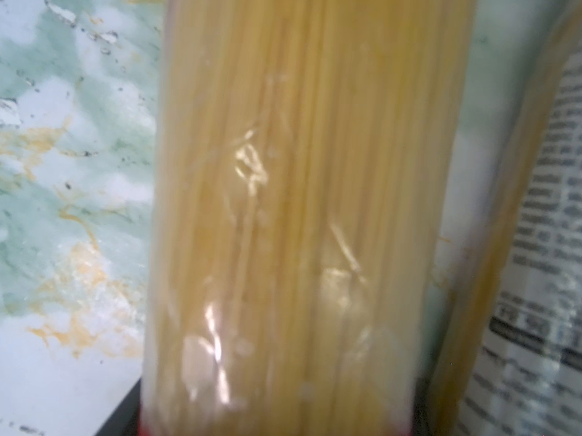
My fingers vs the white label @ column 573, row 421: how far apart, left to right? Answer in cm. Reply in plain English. I'd say 6.9 cm to the right.
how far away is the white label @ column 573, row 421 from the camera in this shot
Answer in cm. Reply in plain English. The depth is 6.8 cm.
